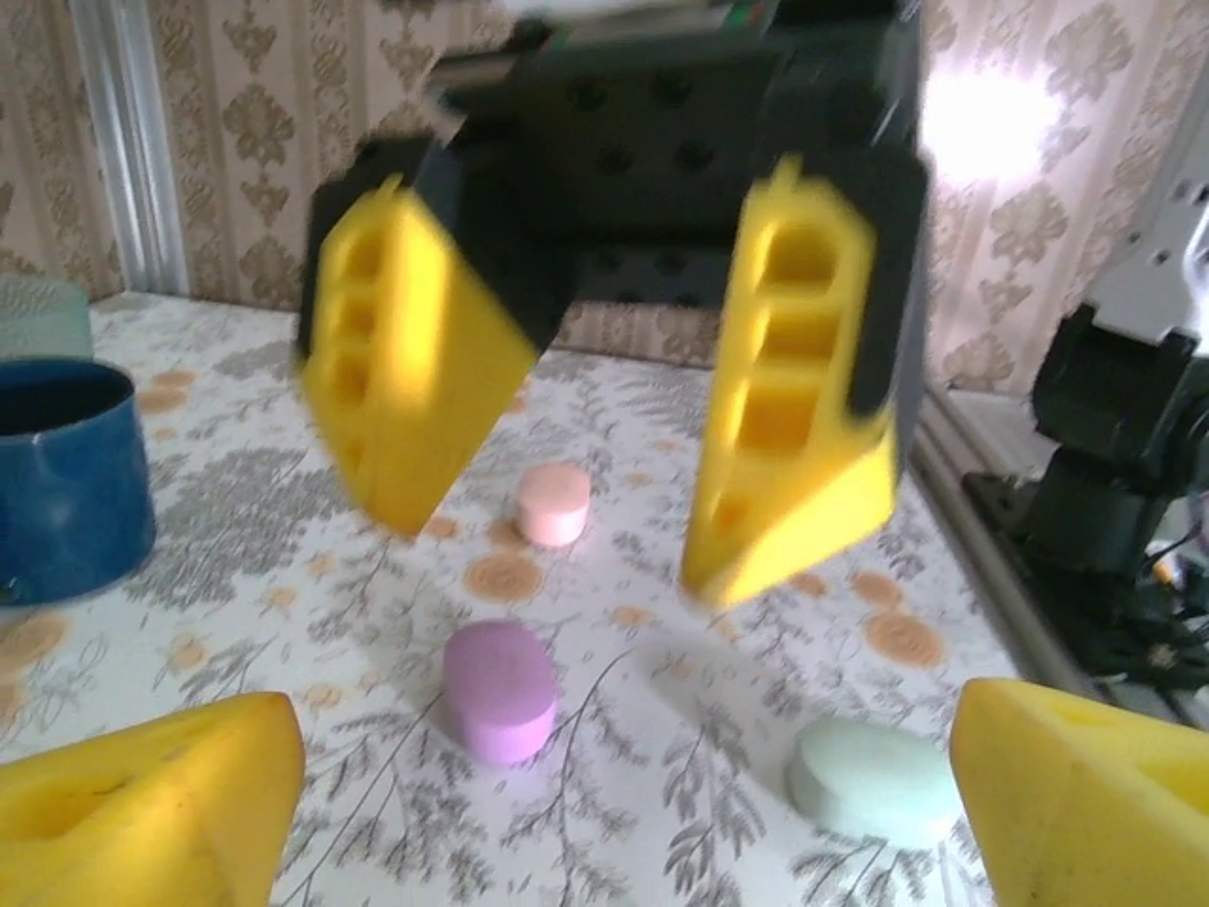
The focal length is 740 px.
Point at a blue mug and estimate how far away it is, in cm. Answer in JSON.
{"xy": [78, 514], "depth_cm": 30.6}
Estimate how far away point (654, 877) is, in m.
0.24
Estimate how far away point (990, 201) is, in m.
0.65
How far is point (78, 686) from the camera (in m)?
0.28
